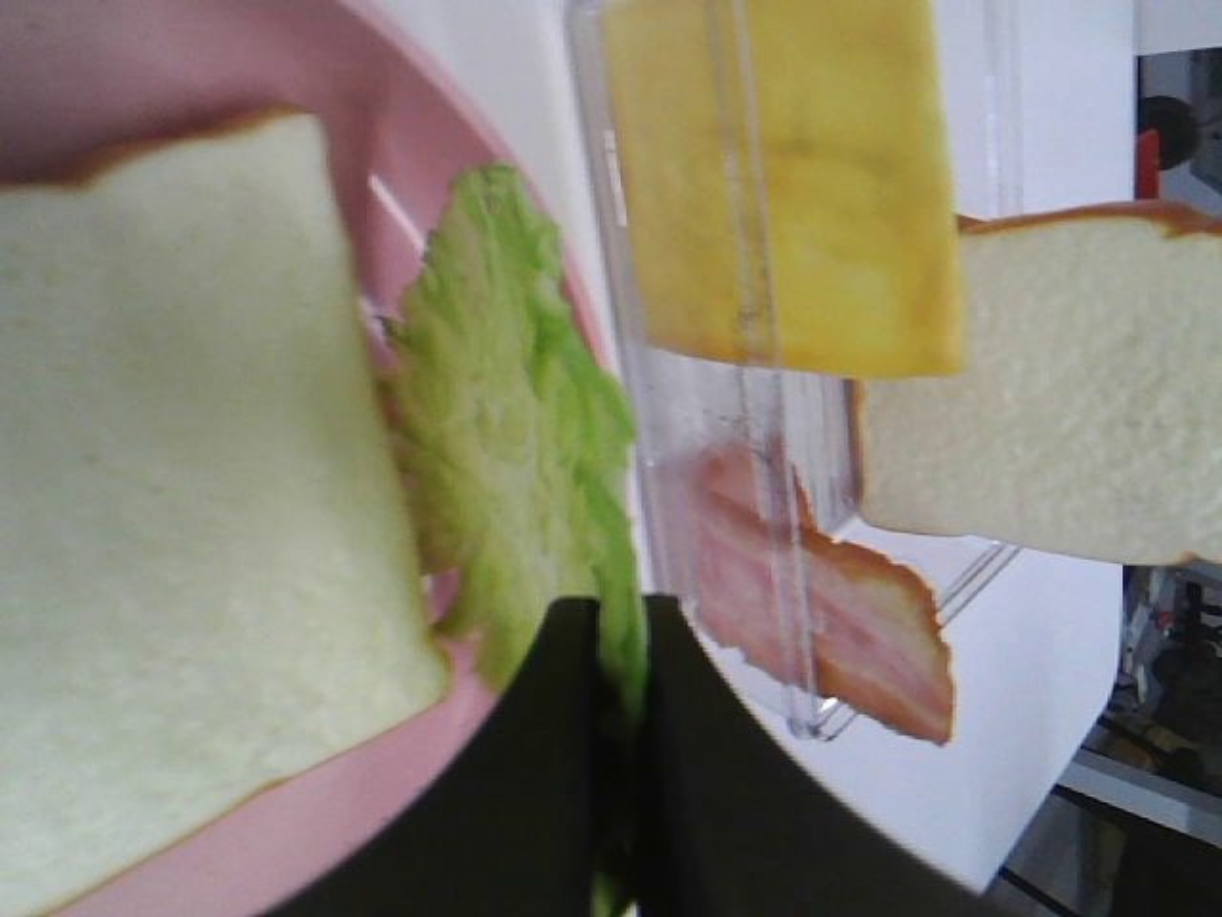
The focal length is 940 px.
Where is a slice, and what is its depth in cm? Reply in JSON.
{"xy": [214, 625], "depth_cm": 14.2}
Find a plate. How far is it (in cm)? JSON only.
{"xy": [96, 75], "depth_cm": 13.9}
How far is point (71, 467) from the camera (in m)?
0.13
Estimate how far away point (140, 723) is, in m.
0.14
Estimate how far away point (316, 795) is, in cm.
18.5
